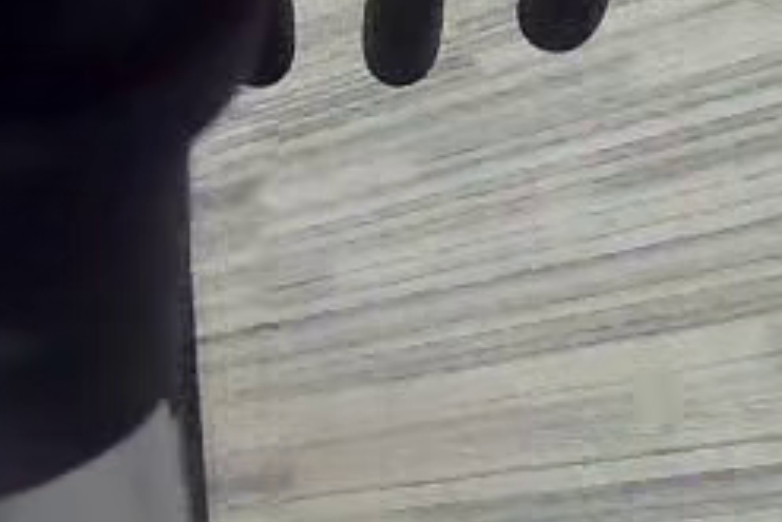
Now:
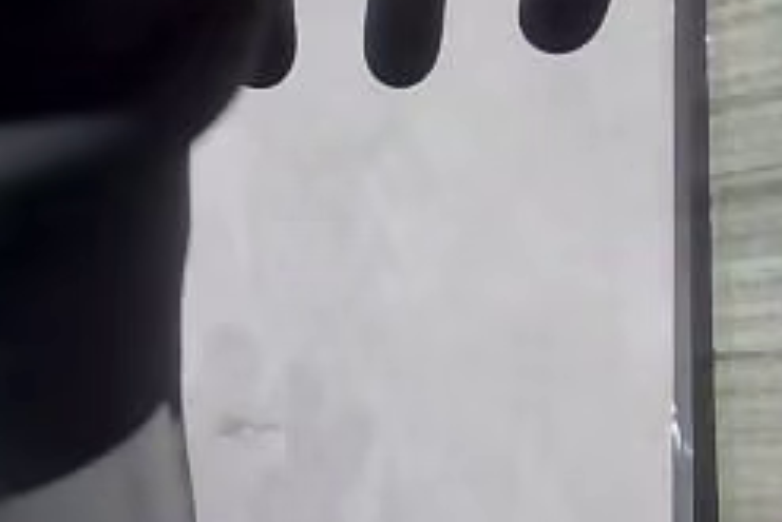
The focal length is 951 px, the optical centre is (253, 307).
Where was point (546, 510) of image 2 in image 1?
out of view
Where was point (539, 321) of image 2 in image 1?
out of view
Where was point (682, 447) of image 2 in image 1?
hidden
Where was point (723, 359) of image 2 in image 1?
[204, 342]
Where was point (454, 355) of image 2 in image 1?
out of view
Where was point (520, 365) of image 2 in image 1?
out of view
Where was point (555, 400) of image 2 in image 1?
out of view
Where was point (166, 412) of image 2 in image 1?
on the gripper
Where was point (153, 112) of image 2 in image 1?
on the gripper
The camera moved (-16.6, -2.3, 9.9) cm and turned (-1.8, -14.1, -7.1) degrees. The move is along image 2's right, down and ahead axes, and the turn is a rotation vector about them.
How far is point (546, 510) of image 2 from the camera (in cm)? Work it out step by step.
Match in image 1: out of view, so can't triangulate
Estimated depth ≈ 42.4 cm
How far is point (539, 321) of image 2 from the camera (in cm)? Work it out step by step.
Match in image 1: out of view, so can't triangulate
Estimated depth ≈ 43.8 cm
